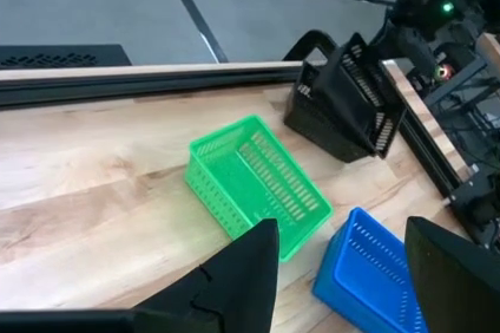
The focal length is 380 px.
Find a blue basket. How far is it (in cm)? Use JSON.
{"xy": [380, 278], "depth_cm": 51.6}
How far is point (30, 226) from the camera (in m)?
0.312
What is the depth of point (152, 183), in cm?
39.8
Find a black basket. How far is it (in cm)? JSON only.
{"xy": [346, 102], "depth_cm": 61.2}
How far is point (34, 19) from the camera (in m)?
1.352
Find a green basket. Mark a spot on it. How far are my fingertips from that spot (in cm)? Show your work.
Where the fingertips would meet: at (342, 236), depth ~ 11.0 cm
Green basket: at (256, 183), depth ~ 48.2 cm
Ahead = object depth - fingertip depth = 48.2 - 11.0 = 37.2 cm
Right of the fingertips ~ -7.3 cm
Down from the fingertips ~ -0.1 cm
Total distance = sqrt(ahead**2 + right**2 + down**2) = sqrt(37.2**2 + (-7.3)**2 + (-0.1)**2) = 37.9 cm
